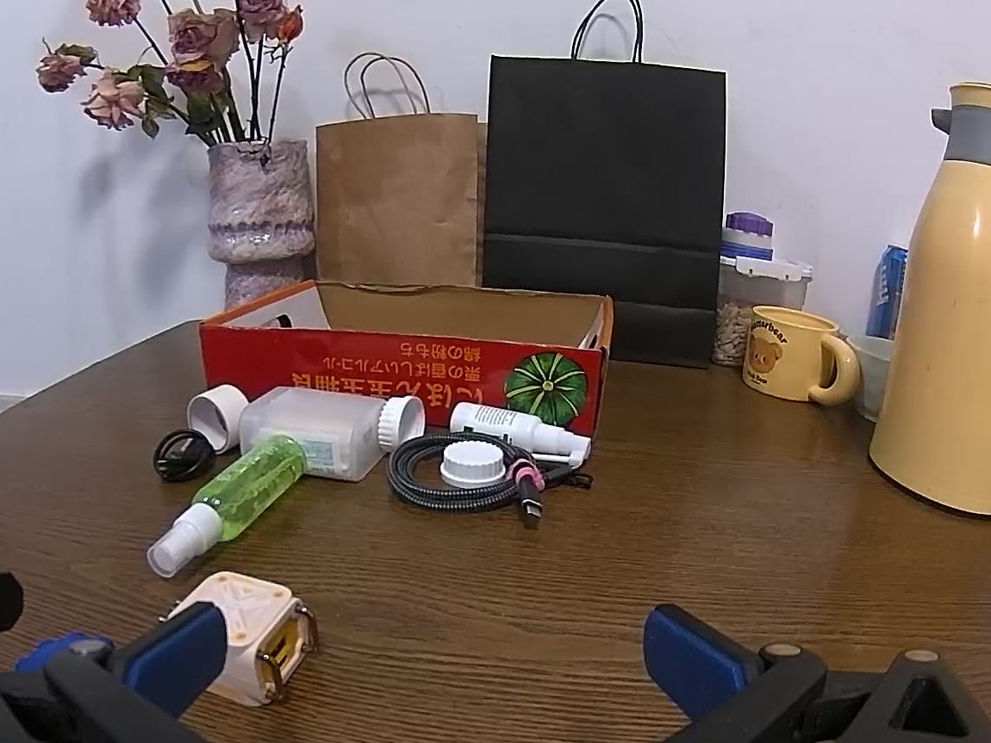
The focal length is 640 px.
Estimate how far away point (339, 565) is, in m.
0.320
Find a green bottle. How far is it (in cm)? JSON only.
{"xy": [237, 494], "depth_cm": 33.5}
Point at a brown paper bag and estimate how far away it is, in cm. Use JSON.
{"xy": [395, 179], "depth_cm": 70.1}
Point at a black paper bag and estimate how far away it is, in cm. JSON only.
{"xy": [606, 156], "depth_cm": 59.9}
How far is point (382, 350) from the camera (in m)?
0.471
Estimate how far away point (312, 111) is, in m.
0.742
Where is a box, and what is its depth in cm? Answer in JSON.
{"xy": [524, 350], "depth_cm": 44.4}
